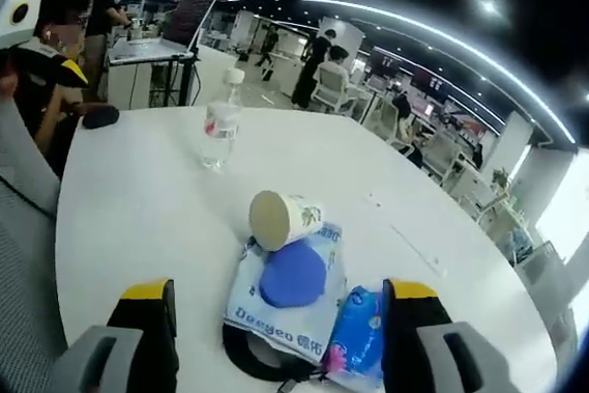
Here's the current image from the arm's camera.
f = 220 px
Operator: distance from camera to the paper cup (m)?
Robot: 0.234 m
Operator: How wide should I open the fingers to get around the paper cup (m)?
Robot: 0.054 m
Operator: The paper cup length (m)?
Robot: 0.095 m
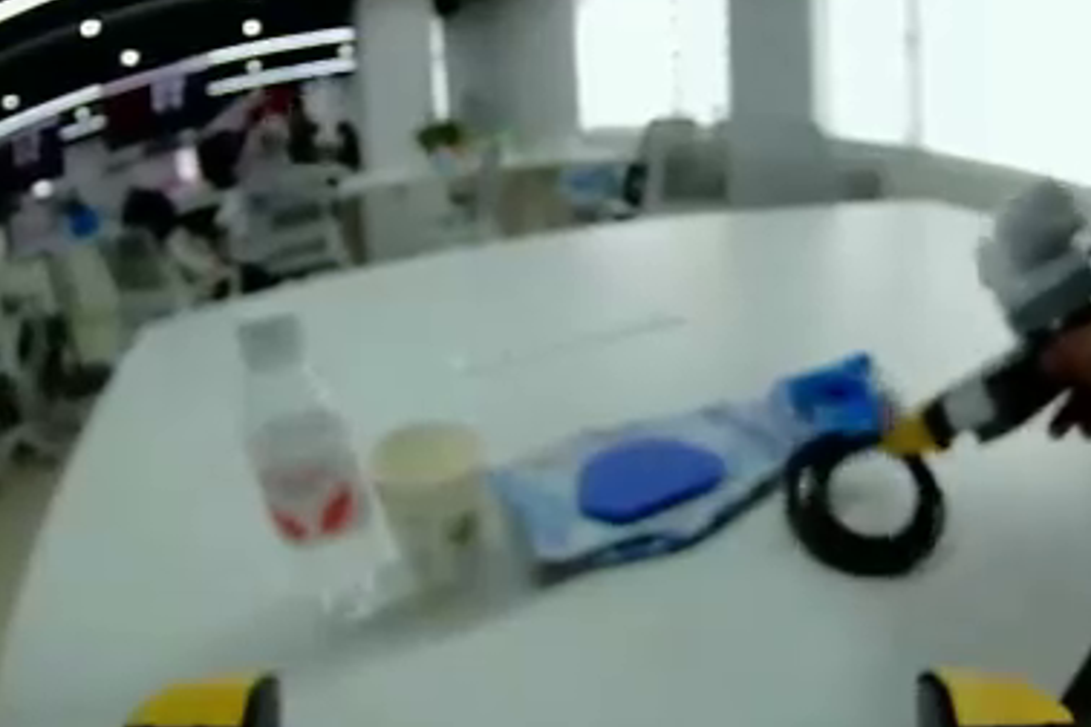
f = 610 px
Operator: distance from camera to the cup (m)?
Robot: 0.319 m
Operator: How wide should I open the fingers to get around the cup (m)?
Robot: 0.055 m
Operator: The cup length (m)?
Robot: 0.092 m
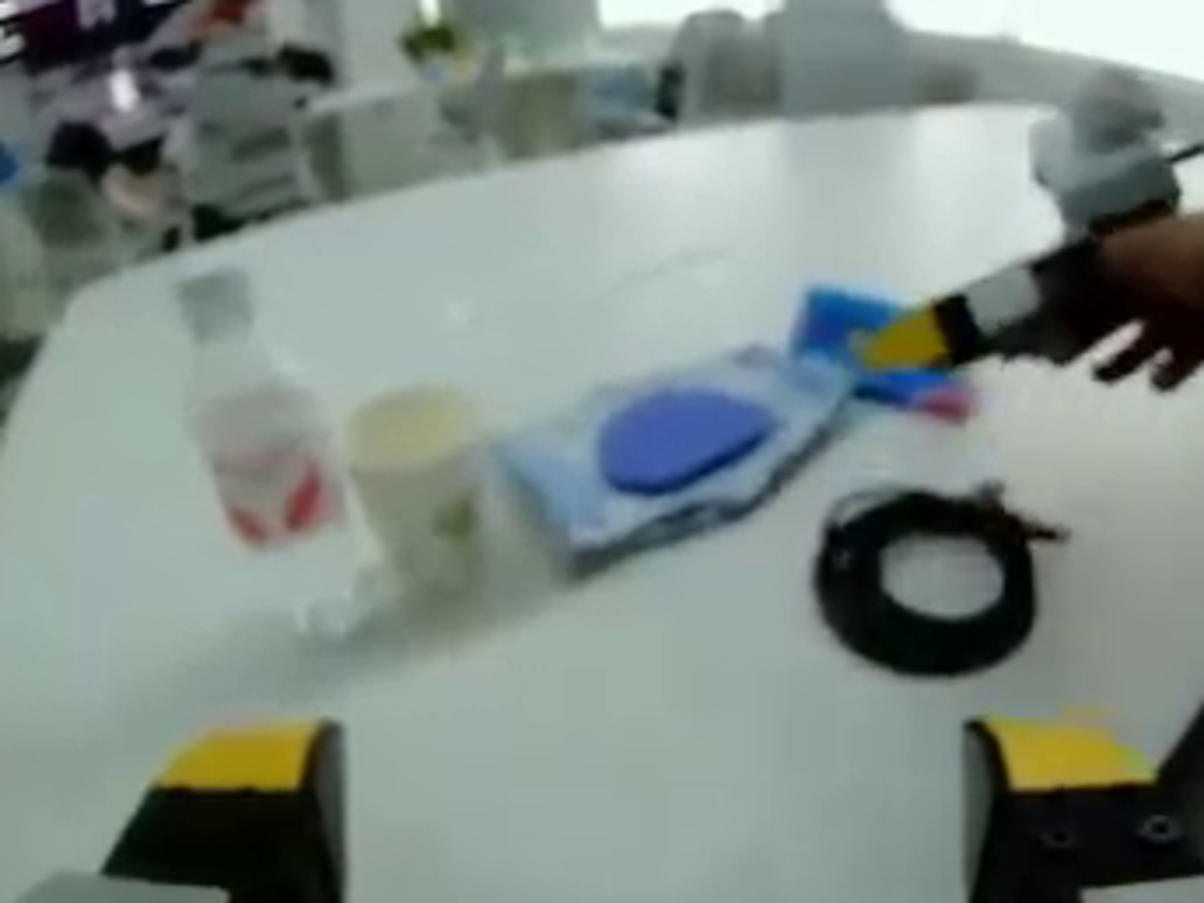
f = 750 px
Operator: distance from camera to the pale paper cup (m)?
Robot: 0.315 m
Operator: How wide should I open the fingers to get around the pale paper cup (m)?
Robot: 0.056 m
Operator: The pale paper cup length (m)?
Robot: 0.093 m
